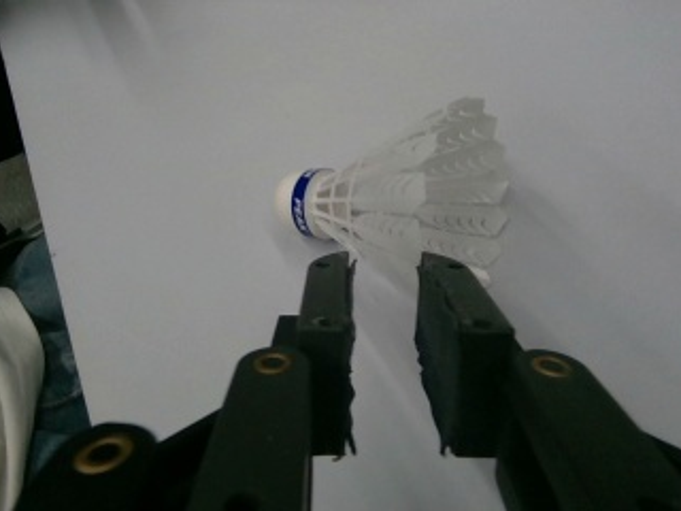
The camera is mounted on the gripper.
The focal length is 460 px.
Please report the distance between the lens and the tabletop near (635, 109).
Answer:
6.9 inches
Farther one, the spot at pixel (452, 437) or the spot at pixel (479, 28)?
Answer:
the spot at pixel (479, 28)
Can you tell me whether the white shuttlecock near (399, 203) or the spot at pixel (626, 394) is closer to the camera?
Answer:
the white shuttlecock near (399, 203)
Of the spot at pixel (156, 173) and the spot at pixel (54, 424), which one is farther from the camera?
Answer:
the spot at pixel (54, 424)
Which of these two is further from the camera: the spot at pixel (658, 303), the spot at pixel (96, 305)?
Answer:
the spot at pixel (96, 305)
